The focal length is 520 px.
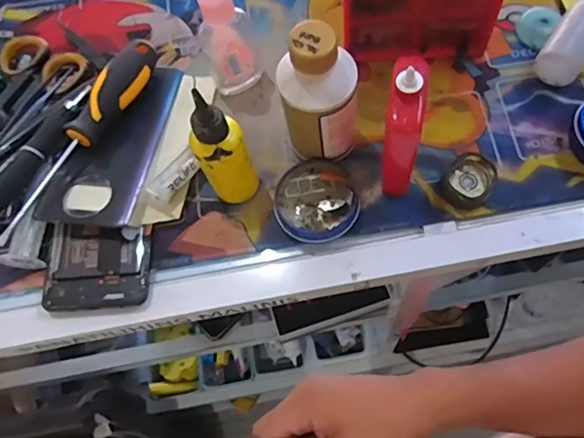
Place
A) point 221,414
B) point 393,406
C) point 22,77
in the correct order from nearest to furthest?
point 393,406
point 22,77
point 221,414

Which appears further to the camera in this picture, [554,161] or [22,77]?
[22,77]

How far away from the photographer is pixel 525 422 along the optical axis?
0.385 metres

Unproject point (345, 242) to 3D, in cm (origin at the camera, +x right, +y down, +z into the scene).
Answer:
(4.1, 1.8, 39.7)

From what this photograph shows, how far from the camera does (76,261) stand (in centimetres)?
40.1

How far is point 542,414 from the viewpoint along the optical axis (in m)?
0.375

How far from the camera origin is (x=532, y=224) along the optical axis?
38.6 centimetres

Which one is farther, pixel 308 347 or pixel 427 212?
pixel 308 347

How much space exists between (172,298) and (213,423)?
3.133ft

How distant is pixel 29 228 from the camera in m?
0.407

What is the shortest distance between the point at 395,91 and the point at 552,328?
3.032 feet

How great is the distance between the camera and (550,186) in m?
0.393

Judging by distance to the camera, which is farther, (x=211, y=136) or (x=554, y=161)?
(x=554, y=161)

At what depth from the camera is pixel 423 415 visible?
0.372 metres

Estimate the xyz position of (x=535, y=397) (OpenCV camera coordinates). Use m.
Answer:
(0.181, 0.133, 0.372)

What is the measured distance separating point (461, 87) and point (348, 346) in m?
0.726

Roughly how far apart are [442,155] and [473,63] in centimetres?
9.6

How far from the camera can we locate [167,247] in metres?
0.406

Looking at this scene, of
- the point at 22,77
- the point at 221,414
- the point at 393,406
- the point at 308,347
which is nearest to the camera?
the point at 393,406

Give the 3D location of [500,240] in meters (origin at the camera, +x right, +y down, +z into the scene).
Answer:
(0.160, 0.016, 0.387)

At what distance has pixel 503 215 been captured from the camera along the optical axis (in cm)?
39.0

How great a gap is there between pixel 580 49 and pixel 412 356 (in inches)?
31.62

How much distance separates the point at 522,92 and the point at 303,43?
0.218m
